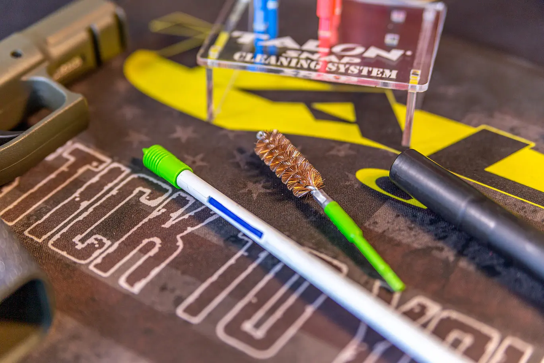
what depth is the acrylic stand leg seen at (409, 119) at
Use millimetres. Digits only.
304
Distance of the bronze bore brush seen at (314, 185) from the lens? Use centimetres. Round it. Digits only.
28
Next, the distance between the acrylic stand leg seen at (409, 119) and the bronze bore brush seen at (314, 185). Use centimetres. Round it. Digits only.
5
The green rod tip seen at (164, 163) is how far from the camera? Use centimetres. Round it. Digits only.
29
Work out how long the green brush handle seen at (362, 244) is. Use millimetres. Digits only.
39
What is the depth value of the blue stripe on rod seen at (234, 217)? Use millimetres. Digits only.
271
